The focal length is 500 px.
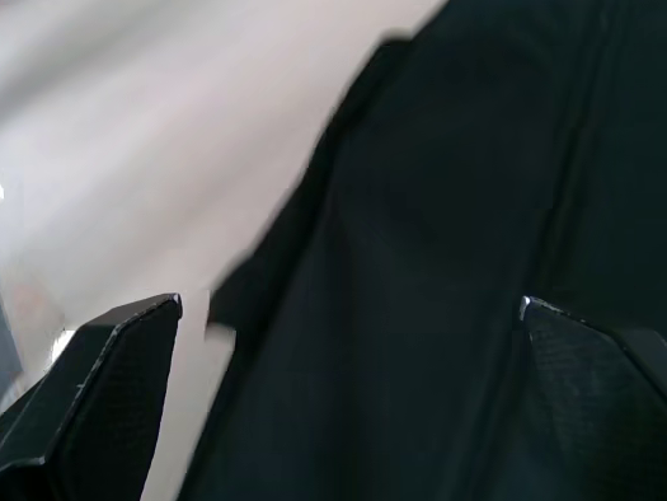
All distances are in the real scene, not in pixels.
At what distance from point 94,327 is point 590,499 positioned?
0.082 metres

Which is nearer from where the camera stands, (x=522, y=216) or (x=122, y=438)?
(x=122, y=438)

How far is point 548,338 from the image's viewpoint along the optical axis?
93 mm

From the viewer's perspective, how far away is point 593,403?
0.257 feet

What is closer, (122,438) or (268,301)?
(122,438)

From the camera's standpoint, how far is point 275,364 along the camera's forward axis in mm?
188

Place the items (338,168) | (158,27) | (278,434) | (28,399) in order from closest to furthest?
(28,399), (278,434), (338,168), (158,27)

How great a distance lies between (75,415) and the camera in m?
0.059

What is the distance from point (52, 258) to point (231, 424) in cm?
17.5

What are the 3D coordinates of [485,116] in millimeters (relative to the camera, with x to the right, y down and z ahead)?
(69, -61, 231)

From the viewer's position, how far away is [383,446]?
0.157 metres

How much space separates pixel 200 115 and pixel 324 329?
0.660ft

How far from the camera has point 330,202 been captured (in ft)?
0.753

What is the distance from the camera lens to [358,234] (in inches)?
8.44

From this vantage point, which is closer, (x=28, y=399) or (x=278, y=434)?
(x=28, y=399)

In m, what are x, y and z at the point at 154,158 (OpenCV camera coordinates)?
(-0.115, -0.059, 0.317)

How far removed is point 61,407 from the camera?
0.195ft

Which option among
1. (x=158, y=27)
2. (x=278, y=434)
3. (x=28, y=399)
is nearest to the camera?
(x=28, y=399)

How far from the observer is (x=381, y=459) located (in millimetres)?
154

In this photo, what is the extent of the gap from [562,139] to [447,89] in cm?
5.8

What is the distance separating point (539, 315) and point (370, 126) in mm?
172

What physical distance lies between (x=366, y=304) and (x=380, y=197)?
0.054 m

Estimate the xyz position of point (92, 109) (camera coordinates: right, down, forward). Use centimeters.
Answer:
(-18.1, -10.5, 36.7)
